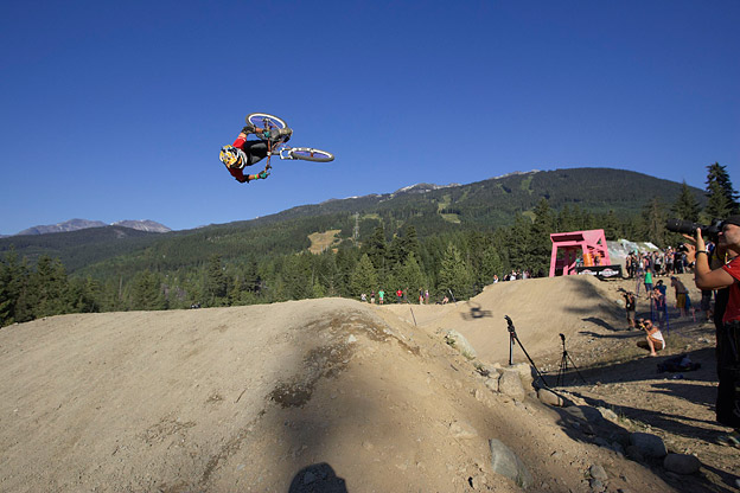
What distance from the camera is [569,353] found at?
61.4 ft

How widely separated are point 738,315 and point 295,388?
646 cm

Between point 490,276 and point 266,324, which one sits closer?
point 266,324

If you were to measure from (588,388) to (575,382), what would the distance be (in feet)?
12.3

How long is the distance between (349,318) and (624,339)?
50.2ft

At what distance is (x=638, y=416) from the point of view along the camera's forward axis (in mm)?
8438

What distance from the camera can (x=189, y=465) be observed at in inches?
234

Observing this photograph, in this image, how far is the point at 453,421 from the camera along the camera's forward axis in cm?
590

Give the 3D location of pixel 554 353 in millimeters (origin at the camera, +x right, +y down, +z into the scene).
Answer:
(9562, 5565, 20047)

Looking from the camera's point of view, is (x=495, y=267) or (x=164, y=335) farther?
(x=495, y=267)

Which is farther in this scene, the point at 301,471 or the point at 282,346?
the point at 282,346

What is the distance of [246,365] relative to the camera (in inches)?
314

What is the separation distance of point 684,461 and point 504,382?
2.92 metres

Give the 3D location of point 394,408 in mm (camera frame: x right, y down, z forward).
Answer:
(371, 2468, 5895)

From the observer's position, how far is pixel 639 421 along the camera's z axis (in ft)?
26.4

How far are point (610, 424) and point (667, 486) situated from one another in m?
2.11

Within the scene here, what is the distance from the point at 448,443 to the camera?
545cm

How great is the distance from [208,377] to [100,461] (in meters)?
2.13

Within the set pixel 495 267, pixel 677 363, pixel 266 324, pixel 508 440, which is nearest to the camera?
pixel 508 440

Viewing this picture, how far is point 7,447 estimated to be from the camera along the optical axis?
26.0 feet

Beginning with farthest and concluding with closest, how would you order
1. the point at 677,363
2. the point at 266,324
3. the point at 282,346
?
1. the point at 677,363
2. the point at 266,324
3. the point at 282,346

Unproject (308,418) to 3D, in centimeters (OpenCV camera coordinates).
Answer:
(-93, 262, 586)

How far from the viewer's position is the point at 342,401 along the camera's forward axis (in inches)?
240
